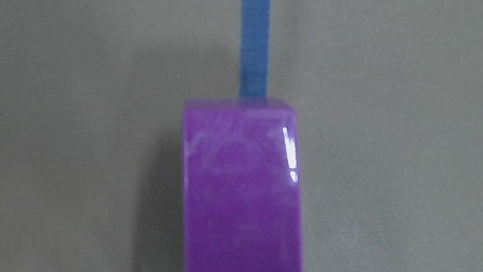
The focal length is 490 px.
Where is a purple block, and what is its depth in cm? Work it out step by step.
Pixel: (240, 160)
Endpoints: (185, 248), (300, 245)
Size in pixels = √((300 - 185)² + (248 - 245)²) = 115 px
Actual size ≈ 3.3 cm
Distance from the camera = focal length · actual size / size in pixels = 490 · 3.3 / 115 = 14.1 cm
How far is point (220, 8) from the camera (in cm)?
16.5
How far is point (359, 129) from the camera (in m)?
0.175
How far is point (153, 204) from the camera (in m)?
0.176
